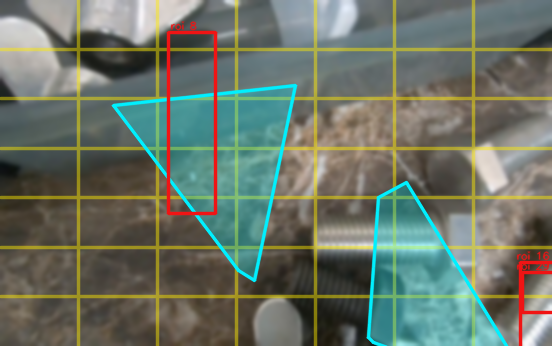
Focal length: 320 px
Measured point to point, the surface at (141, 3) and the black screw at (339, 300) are 10.0cm apart.
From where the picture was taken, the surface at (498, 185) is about 9.6cm away.
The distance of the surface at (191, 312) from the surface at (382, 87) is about 9.2cm.
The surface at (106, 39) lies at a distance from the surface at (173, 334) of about 8.4cm.
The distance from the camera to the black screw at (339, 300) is 9.5cm.
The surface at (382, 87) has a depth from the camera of 10.6cm.
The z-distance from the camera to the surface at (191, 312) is 10.5cm.
